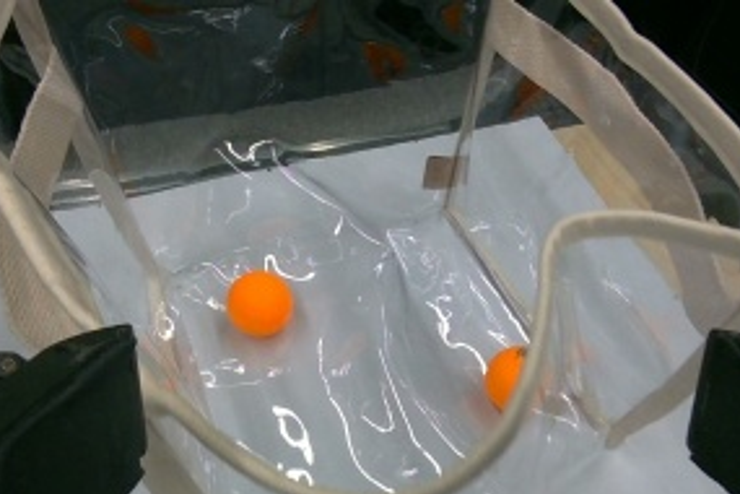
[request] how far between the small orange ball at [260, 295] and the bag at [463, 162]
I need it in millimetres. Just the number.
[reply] 161
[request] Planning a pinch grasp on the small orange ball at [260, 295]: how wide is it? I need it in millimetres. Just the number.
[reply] 39
